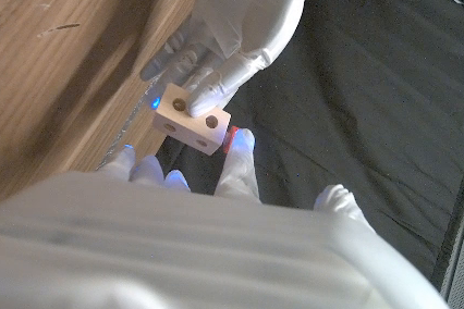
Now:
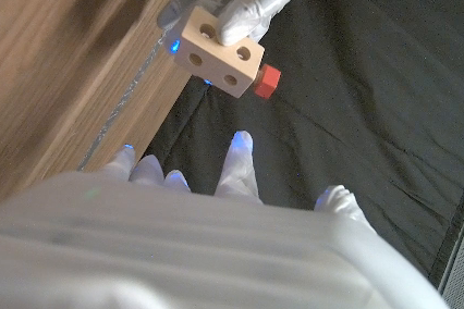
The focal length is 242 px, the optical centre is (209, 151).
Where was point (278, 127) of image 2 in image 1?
[267, 159]
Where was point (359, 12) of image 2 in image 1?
[340, 48]
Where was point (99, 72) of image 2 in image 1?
[89, 130]
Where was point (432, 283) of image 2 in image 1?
out of view
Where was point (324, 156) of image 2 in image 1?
[313, 186]
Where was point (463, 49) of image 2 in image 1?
[439, 80]
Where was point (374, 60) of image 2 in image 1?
[356, 92]
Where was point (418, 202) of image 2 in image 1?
[408, 230]
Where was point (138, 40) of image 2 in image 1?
[127, 96]
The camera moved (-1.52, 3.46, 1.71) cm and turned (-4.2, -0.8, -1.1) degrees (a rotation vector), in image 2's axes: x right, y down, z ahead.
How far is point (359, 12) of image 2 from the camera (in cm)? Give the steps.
Same point in image 1: (340, 48)
Lens distortion: small, but non-square pixels can throw off triangulation
Estimated depth ~ 72.7 cm
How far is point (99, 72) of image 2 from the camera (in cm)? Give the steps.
Same point in image 1: (89, 130)
Lens distortion: small, but non-square pixels can throw off triangulation
Estimated depth ~ 26.6 cm
